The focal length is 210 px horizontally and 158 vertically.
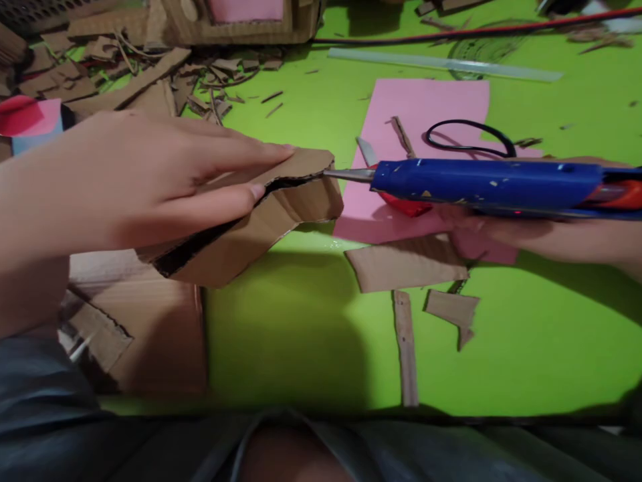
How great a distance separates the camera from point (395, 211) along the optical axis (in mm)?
214

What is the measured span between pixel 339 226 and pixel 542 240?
11.8cm

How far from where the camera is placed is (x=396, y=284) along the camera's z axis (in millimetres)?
213

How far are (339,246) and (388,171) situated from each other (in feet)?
0.37

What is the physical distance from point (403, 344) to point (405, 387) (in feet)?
0.15

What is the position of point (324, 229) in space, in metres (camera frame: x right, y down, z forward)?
(0.002, -0.015, 0.209)

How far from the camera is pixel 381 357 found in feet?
0.67

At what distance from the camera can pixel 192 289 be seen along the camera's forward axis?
18.4 cm

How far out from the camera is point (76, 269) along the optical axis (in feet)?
0.57

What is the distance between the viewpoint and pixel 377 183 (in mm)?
111

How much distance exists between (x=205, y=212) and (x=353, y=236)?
0.15m

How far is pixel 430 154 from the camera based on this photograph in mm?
223

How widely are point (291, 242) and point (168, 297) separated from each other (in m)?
0.15

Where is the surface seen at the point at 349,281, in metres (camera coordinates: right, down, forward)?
(0.024, 0.050, 0.208)

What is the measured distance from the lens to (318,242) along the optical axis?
0.21m

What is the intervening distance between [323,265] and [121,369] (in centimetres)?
24.9

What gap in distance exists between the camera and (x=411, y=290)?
0.21 meters

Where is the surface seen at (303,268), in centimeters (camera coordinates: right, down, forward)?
(-1.7, 3.5, 20.3)
